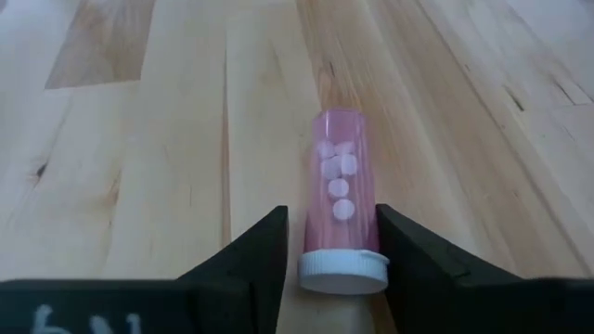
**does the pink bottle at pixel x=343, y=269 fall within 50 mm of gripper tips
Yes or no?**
yes

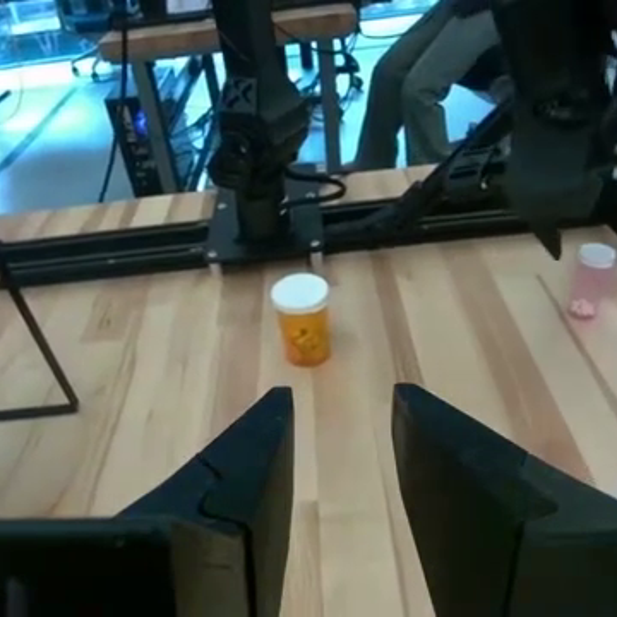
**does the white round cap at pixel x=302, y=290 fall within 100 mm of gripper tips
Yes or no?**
no

